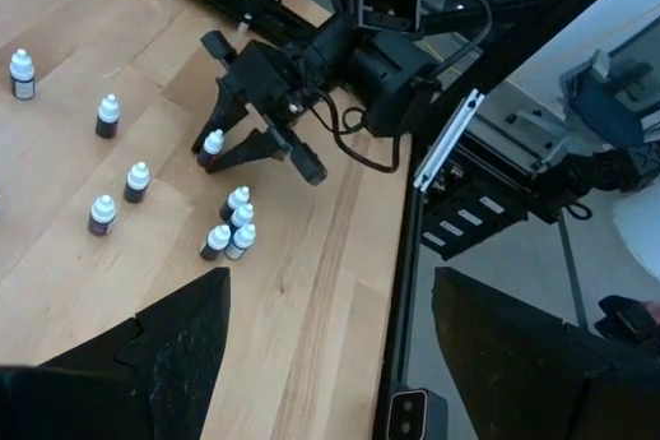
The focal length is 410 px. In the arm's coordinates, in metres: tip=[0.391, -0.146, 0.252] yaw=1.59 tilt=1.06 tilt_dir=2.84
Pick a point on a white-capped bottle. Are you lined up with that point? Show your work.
White-capped bottle: at (23, 70)
Spot straight below the gripper: (121, 425)
Error right in the picture ≈ -0.148 m
Error up in the picture ≈ 0.259 m
Picture right, in the arm's axes = (cos(yaw), sin(yaw)) = (cos(1.59), sin(1.59)) = (-0.019, 1.000)
Picture up, in the arm's axes = (-sin(yaw), cos(yaw)) = (-1.000, -0.019)
Move = error right × picture right + error up × picture up = -0.148 × (-0.019, 1.000) + 0.259 × (-1.000, -0.019) = (-0.256, -0.153) m
Target = tip + move = (0.391, -0.146) + (-0.256, -0.153) = (0.135, -0.299) m
Length of the move = √((-0.256)² + (-0.153)²) = 0.298 m
Lined up (within 0.02 m)? 0.298 ≥ 0.02, so no
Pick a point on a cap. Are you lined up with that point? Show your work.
Cap: at (102, 211)
Spot straight below the gripper: (121, 425)
Error right in the picture ≈ -0.053 m
Error up in the picture ≈ 0.142 m
Picture right, in the arm's axes = (cos(yaw), sin(yaw)) = (cos(1.59), sin(1.59)) = (-0.019, 1.000)
Picture up, in the arm's axes = (-sin(yaw), cos(yaw)) = (-1.000, -0.019)
Move = error right × picture right + error up × picture up = -0.053 × (-0.019, 1.000) + 0.142 × (-1.000, -0.019) = (-0.141, -0.056) m
Target = tip + move = (0.391, -0.146) + (-0.141, -0.056) = (0.250, -0.202) m
Length of the move = √((-0.141)² + (-0.056)²) = 0.152 m
Lined up (within 0.02 m)? 0.152 ≥ 0.02, so no
